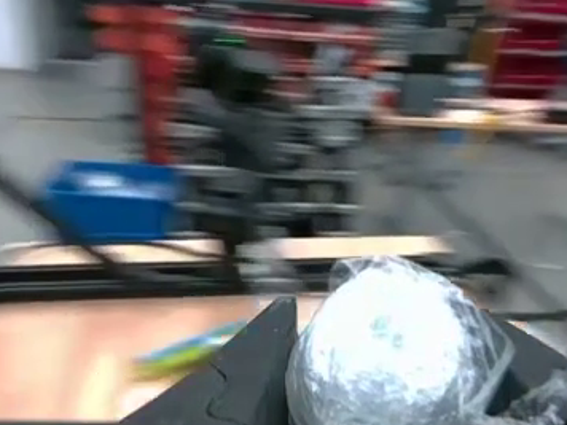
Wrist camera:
farther from camera: the surface at 78,320 or the surface at 166,72? The surface at 166,72
Calculate the distance from the surface at 566,201 to the surface at 78,320. 3.60 m
Does the camera see the surface at 148,46 from a shorter distance than the surface at 566,397? No
